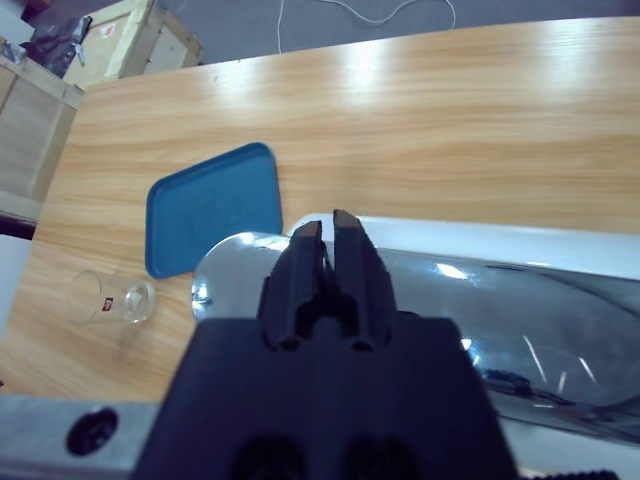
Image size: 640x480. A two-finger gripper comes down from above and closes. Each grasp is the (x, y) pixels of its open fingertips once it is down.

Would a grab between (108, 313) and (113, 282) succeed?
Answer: No

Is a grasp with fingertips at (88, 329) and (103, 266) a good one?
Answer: Yes

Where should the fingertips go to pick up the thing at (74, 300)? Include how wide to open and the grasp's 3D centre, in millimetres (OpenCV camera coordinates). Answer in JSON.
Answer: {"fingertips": [[106, 331], [115, 266]], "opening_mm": 89, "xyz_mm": [-303, 63, 412]}

